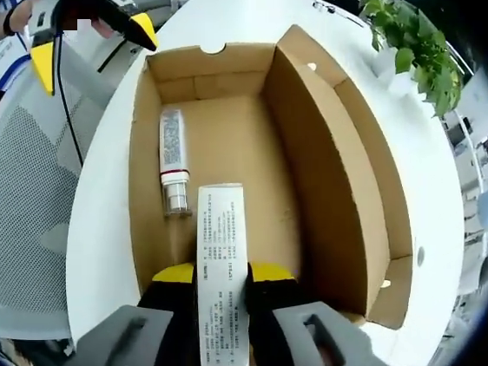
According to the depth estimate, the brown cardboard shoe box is 0.21 m from the camera.
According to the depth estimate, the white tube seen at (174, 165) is 0.17 m from the camera.
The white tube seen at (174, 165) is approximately 0.03 m in width.
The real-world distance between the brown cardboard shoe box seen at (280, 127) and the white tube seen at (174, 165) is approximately 0.13 m.
